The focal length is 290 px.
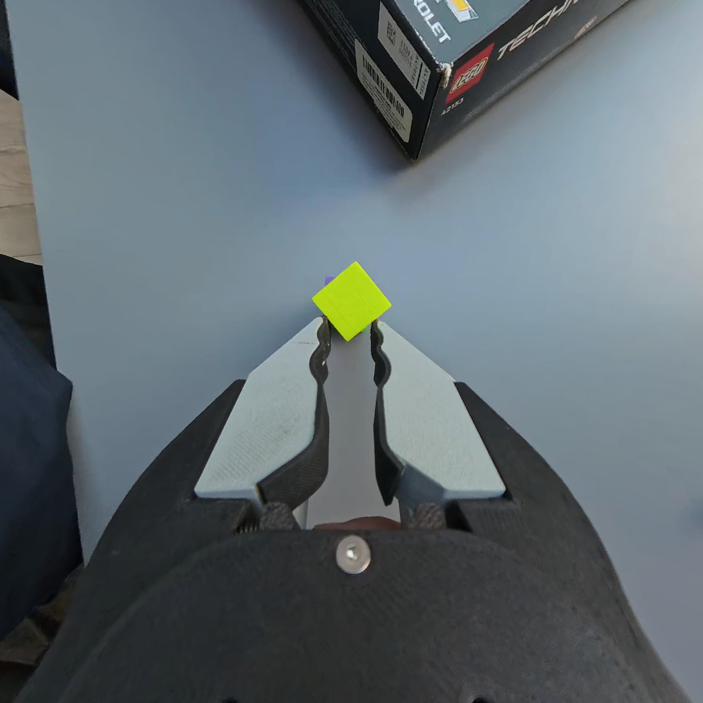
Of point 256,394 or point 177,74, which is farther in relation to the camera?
point 177,74

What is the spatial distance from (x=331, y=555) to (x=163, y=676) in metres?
0.03

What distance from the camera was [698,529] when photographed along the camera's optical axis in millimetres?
208

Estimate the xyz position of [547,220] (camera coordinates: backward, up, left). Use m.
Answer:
(-0.198, 0.088, -0.131)

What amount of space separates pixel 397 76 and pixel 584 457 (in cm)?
26.4

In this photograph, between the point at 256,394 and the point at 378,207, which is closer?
the point at 256,394

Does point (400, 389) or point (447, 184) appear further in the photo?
point (447, 184)

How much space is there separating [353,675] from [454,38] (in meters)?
0.20

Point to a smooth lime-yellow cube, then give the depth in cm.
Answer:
[351,300], 12.9 cm

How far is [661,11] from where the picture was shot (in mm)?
185

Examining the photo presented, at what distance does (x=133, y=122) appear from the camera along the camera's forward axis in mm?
205

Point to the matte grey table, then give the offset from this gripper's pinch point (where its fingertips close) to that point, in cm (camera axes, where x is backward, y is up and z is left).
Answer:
(190,189), offset (-5.4, 10.0, 11.3)

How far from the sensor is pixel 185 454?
0.232 feet

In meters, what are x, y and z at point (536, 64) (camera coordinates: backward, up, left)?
(-0.172, 0.168, -0.108)

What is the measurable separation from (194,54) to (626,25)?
0.28 metres

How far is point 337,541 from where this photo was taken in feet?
0.17

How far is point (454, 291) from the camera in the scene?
0.670ft

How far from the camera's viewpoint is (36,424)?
200 millimetres

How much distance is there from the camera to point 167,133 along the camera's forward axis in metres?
0.20
